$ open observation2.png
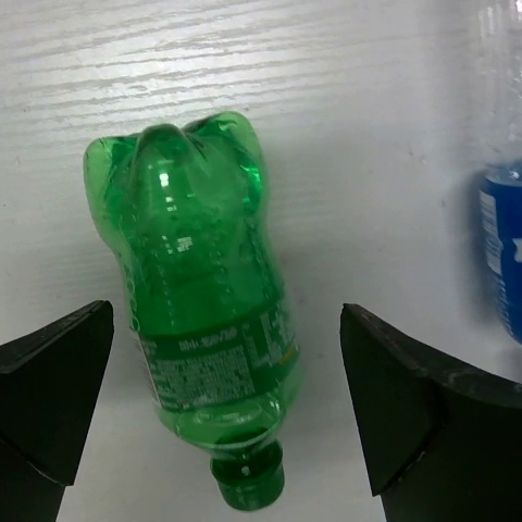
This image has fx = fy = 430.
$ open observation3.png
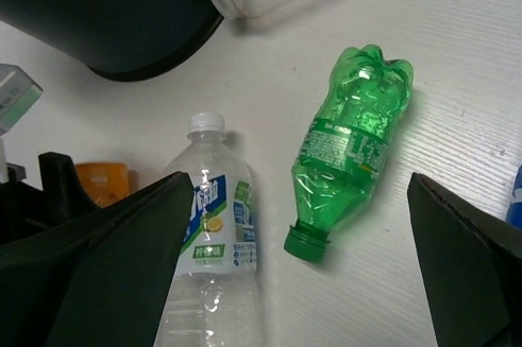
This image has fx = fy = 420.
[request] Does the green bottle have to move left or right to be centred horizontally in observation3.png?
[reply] Left
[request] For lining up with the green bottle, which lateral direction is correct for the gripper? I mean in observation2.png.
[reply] Left
